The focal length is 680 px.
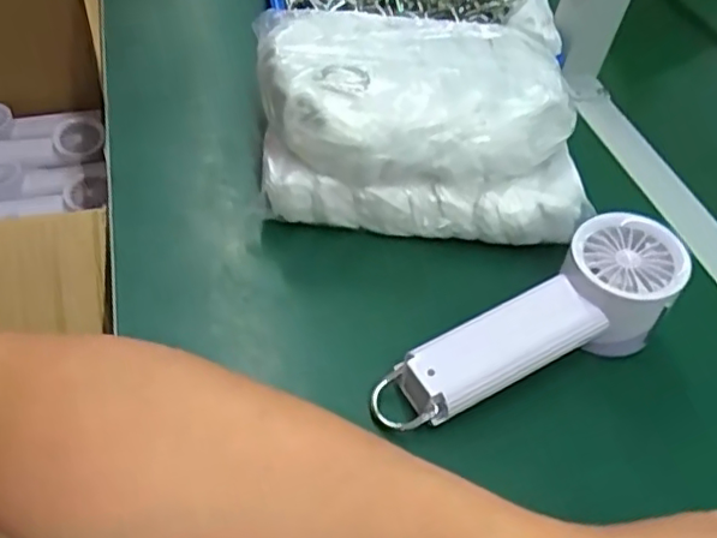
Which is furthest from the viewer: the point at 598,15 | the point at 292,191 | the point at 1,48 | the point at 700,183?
the point at 700,183

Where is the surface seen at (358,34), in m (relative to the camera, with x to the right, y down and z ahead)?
(0.000, -0.168, 0.490)

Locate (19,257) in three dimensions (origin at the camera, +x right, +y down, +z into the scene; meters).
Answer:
(-0.243, -0.008, 0.477)

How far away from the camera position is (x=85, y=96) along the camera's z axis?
90.3cm

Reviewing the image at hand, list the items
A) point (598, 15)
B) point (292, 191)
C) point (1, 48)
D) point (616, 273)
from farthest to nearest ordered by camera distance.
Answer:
point (1, 48) → point (598, 15) → point (292, 191) → point (616, 273)

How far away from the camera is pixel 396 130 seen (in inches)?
16.27

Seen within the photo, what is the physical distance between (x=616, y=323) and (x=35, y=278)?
1.295ft

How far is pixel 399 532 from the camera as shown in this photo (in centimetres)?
25.9

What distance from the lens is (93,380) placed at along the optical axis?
277mm

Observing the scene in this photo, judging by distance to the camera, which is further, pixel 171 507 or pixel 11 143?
pixel 11 143

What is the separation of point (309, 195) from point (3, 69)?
0.612 meters

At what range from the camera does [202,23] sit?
0.849 m

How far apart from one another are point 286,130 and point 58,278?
208mm

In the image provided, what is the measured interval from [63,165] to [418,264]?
56.1cm

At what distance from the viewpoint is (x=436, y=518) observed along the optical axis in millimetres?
256

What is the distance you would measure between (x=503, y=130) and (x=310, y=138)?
120mm

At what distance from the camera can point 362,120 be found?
1.373 feet

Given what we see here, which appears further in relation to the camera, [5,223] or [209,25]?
[209,25]

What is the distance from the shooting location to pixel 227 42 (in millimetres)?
858

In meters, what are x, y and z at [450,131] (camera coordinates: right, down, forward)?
(0.056, -0.084, 0.421)

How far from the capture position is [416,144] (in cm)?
42.1

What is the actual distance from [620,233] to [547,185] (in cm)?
6.5
